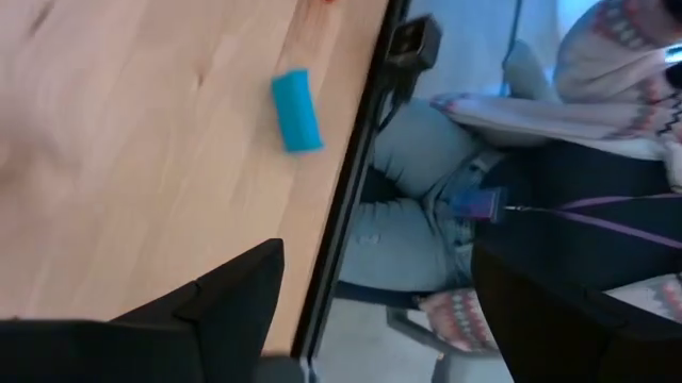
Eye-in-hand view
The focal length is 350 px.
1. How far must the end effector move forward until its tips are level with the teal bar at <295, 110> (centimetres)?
17.4 centimetres from the fingertips.
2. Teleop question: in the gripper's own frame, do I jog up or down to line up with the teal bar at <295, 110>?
Move up.
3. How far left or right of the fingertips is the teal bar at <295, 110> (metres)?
0.048 metres to the left, more or less.
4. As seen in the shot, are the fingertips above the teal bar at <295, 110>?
No.
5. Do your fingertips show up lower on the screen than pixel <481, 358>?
No.
